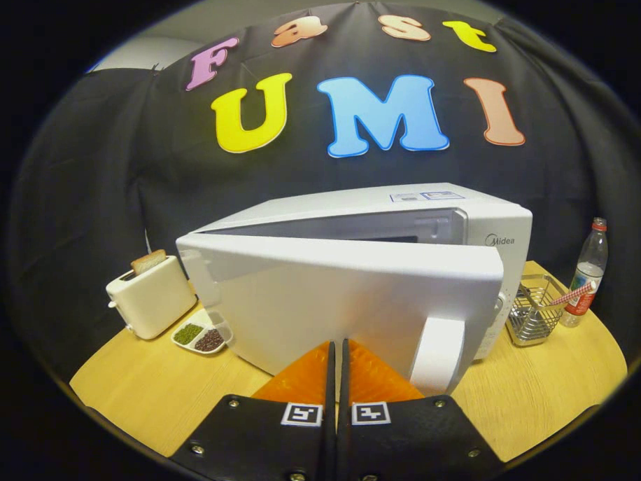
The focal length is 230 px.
How far into the scene is the toaster at column 151, row 300, counting from the camera, in inches? -> around 15.4 in
What is the distance between the small divided dish at column 201, row 337 and the microwave at column 482, row 222, measured point to point, in inches? -> around 19.4 in
What's the distance from my viewpoint to the microwave at column 482, row 222, in inches? -> around 5.8 in
depth from camera for the spot at pixel column 189, row 199
(in inches) -> around 27.7 in
I need to know which is nearer the camera, the spot at pixel column 251, row 130 or the small divided dish at column 201, row 337. -> the small divided dish at column 201, row 337
Is the spot at pixel column 276, row 253 less than 10 in out from the lens? -> yes
